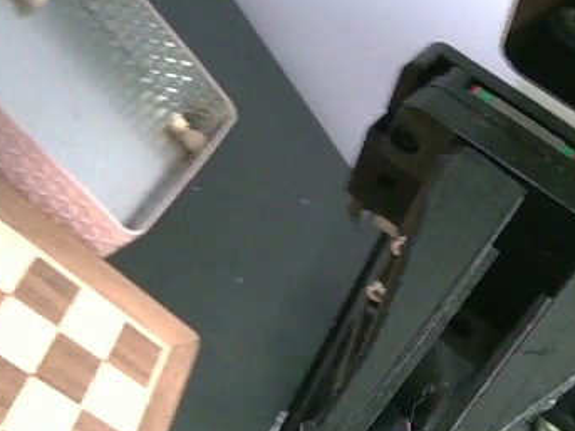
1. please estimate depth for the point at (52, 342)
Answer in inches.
The point at (52, 342) sits about 13.8in away.
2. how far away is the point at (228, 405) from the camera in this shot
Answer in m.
It's roughly 0.453m from the lens.
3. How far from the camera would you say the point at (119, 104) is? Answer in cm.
Roughly 49.6cm from the viewpoint.
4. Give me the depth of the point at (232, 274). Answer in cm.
51.2cm or so.
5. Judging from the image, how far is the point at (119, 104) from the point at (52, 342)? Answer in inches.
About 8.1in, straight-line.
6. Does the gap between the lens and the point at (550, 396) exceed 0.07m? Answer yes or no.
Yes.
